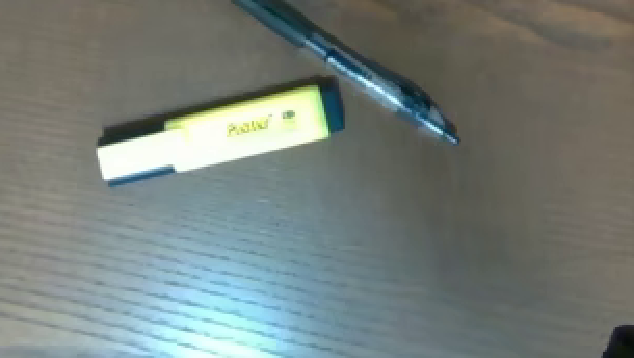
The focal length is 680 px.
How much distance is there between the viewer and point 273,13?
31.6cm

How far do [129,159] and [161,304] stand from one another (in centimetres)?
7.6

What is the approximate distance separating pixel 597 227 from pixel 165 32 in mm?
234

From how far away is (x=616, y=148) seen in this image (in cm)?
34.0

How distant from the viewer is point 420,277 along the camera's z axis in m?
0.342

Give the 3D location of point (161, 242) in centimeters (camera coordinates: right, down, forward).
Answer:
(-7.7, 3.1, 33.4)

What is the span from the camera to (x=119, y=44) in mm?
321

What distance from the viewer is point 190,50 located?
1.062 ft

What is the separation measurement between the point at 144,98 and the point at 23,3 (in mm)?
75

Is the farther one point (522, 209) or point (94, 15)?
point (522, 209)

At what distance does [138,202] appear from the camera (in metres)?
0.331

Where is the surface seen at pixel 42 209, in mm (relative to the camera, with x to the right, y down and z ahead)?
(-136, 15, 328)

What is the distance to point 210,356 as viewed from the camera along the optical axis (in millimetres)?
341

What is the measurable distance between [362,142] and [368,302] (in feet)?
0.260

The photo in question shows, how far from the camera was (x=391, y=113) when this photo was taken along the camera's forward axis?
0.332 m

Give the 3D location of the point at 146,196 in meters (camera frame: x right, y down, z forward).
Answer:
(-0.084, 0.008, 0.331)

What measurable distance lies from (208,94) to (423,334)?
6.25 inches

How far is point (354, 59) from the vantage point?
1.055 feet

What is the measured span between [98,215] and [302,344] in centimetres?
11.9
